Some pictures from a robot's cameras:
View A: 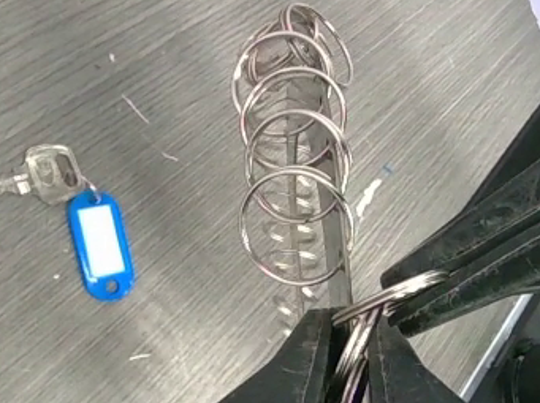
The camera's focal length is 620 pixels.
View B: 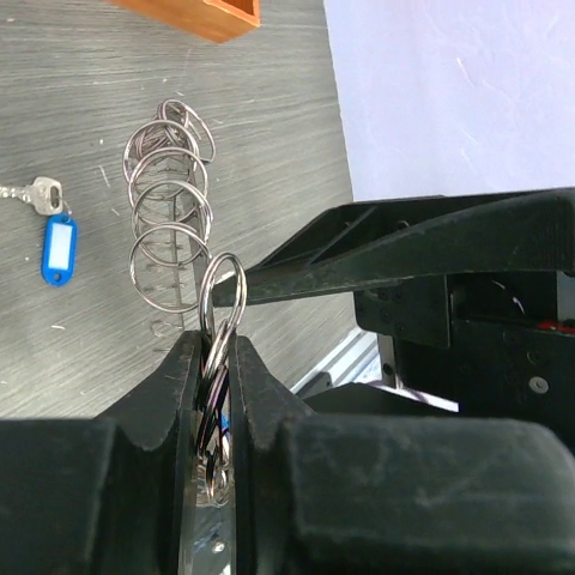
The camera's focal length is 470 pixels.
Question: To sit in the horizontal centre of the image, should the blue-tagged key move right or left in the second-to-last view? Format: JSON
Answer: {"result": "right"}

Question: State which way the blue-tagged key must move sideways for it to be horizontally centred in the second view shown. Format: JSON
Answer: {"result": "right"}

